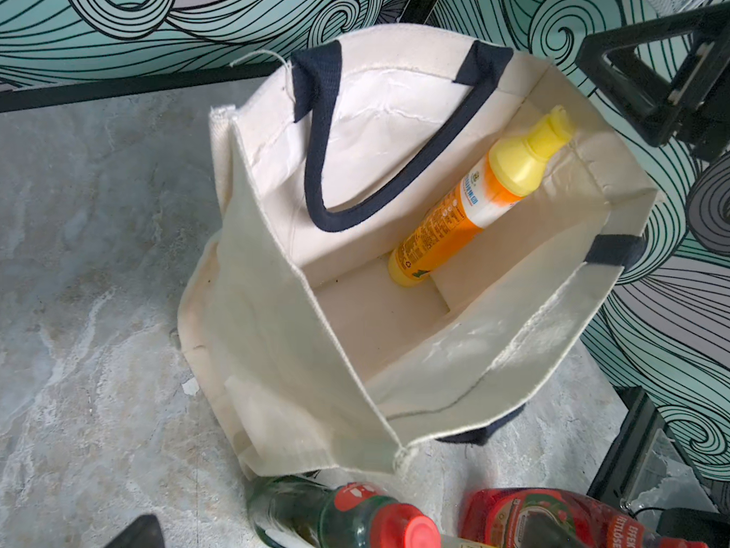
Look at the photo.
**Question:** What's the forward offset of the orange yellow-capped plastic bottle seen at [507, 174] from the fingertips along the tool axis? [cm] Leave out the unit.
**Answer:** 28.4

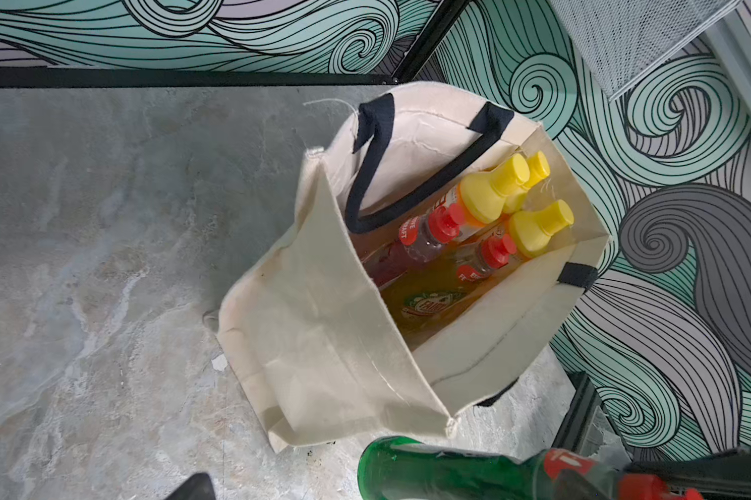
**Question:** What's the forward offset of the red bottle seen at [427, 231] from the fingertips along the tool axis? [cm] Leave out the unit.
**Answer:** 24.2

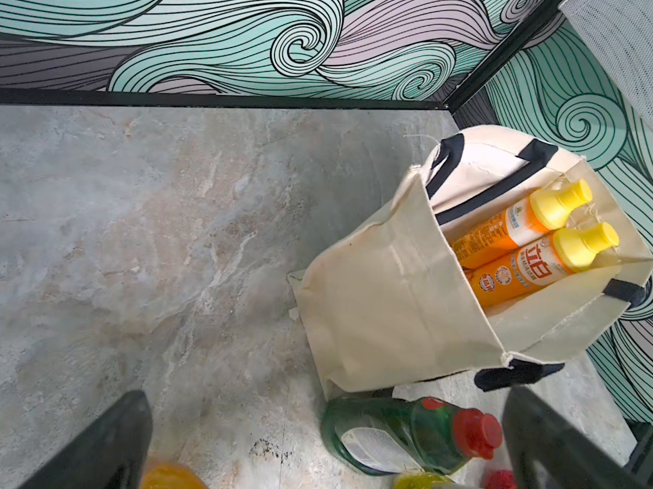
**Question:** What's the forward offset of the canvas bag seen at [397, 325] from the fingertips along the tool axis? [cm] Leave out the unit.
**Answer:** 16.6

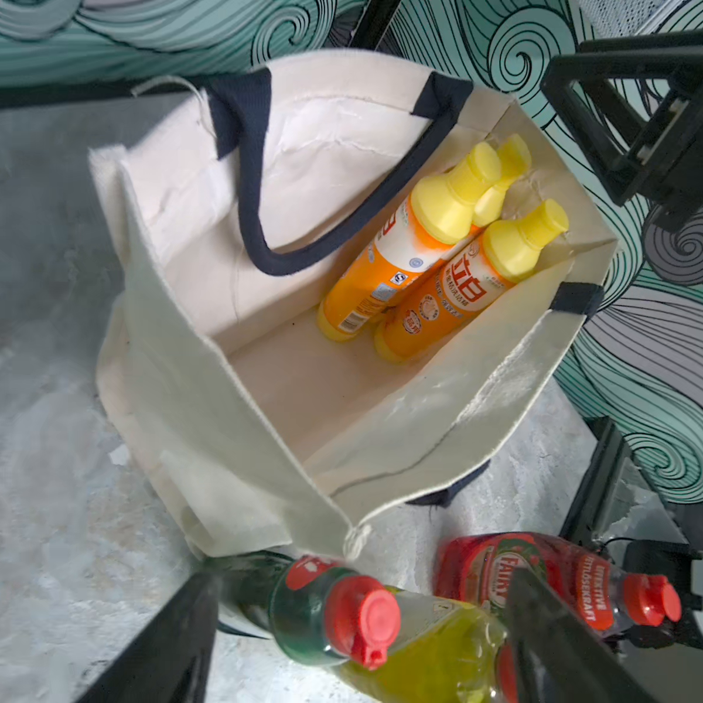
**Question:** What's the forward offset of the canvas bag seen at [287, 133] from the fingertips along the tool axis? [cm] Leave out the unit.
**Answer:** 18.5

